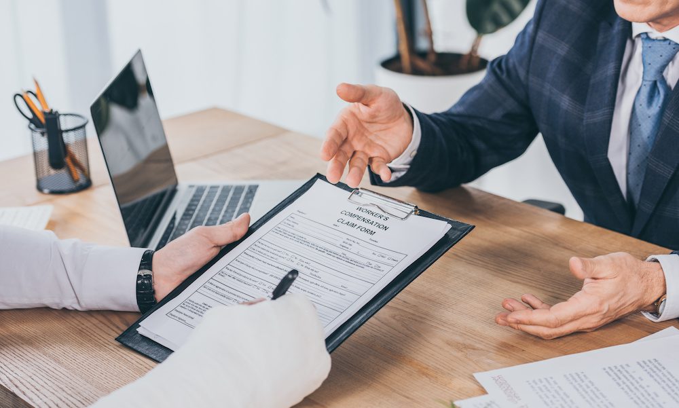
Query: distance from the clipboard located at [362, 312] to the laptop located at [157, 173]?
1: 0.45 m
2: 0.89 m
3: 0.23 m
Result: 1: 0.45 m
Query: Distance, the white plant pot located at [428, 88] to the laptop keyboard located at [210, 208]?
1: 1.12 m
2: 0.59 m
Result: 1: 1.12 m
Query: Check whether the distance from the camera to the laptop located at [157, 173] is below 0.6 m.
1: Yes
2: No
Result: 2: No
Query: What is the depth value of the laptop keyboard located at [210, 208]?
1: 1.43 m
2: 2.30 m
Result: 1: 1.43 m
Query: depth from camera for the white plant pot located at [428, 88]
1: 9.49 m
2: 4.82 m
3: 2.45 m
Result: 3: 2.45 m
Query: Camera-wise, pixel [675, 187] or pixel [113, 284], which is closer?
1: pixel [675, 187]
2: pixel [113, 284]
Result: 2: pixel [113, 284]
